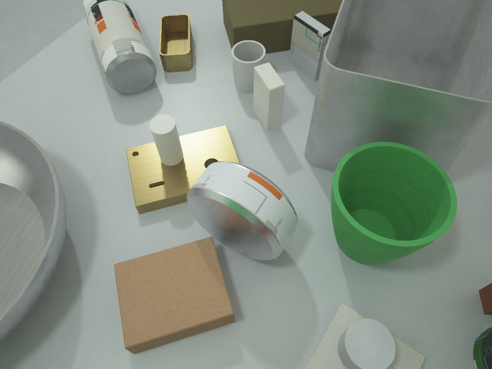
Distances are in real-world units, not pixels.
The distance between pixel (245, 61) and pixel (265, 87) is 2.0 inches.
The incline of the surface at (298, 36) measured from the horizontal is 90°.
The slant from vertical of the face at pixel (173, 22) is 0°.
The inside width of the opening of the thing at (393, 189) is 3.0 inches.
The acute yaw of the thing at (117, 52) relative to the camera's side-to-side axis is 67°.
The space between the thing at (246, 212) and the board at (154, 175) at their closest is 0.5 inches.
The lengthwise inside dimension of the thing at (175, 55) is 2.7 inches.
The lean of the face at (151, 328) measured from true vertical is 90°.
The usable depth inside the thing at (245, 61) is 1.6 inches.
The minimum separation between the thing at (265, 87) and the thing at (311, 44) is 2.5 inches.
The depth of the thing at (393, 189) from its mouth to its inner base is 2.9 inches.
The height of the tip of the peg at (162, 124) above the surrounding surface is 1.8 inches.
